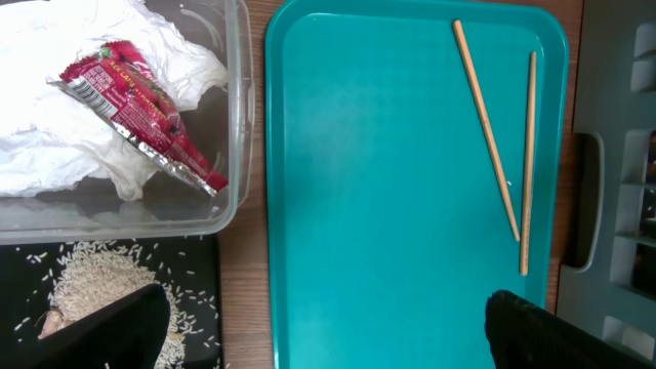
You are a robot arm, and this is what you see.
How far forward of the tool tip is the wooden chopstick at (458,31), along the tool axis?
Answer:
Around 0.284 metres.
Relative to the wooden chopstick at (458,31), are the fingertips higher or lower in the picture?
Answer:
Lower.
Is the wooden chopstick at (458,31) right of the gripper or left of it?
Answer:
Right.
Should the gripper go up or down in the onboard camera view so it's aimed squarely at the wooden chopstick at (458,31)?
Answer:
Up.
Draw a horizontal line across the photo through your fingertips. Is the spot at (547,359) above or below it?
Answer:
Below.
